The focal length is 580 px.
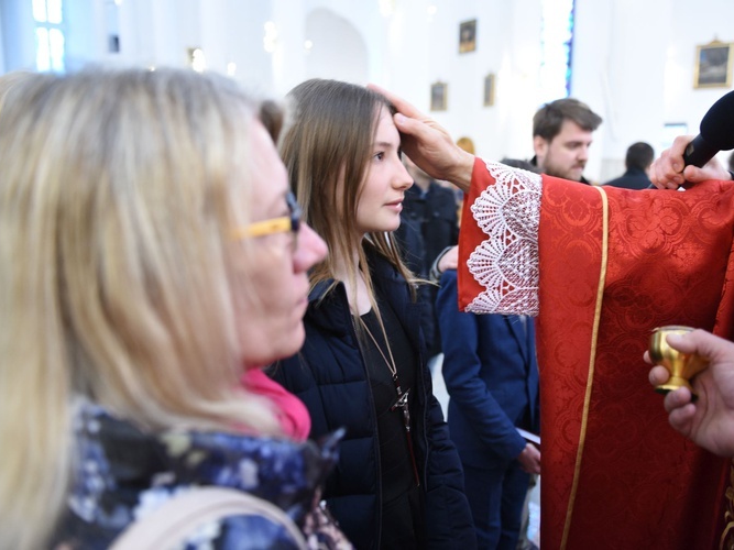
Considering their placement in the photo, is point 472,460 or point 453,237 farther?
point 453,237

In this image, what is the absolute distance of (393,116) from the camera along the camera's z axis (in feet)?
4.93

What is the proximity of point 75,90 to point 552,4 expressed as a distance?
584 inches

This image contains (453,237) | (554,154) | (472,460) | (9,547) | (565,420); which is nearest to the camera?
(9,547)

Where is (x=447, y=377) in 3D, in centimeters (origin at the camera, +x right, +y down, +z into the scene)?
(30, 39, 218)

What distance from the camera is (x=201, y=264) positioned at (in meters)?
0.64

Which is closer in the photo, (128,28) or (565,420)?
(565,420)

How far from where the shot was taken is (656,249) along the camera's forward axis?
135cm

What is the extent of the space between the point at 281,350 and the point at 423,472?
84 cm

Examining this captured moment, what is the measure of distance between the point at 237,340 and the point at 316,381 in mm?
604

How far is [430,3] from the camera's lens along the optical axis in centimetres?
1499

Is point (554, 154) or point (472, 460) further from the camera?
point (554, 154)

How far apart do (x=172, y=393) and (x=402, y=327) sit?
0.93m

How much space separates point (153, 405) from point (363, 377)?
713 mm

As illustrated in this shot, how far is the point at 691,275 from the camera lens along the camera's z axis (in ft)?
4.37

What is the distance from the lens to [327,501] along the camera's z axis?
1.25m

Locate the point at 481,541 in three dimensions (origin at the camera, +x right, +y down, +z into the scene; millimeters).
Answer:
(449, 1046, 2260)

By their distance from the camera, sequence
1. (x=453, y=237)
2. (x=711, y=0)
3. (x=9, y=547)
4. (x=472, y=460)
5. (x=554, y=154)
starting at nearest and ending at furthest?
1. (x=9, y=547)
2. (x=472, y=460)
3. (x=554, y=154)
4. (x=453, y=237)
5. (x=711, y=0)

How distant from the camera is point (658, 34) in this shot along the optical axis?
34.9ft

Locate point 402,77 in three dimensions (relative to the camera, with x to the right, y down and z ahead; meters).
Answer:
(0.89, -4.96, 14.55)

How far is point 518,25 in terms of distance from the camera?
43.7 feet

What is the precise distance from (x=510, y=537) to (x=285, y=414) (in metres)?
2.01

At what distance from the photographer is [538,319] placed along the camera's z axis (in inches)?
56.9
